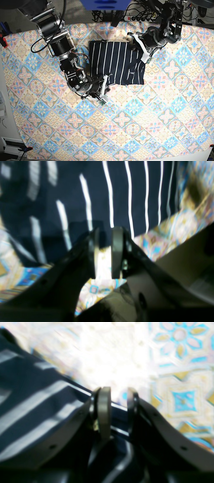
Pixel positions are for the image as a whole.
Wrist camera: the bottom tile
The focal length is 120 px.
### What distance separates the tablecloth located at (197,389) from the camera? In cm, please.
Its depth is about 13.8 cm.

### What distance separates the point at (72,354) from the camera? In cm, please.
Its depth is about 17.1 cm.

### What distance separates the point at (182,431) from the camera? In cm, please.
Its depth is about 13.8 cm.

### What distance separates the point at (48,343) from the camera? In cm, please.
Its depth is about 17.9 cm.

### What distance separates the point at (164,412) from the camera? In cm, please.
Its depth is about 14.3 cm.

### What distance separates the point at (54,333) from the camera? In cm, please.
Its depth is about 18.0 cm.

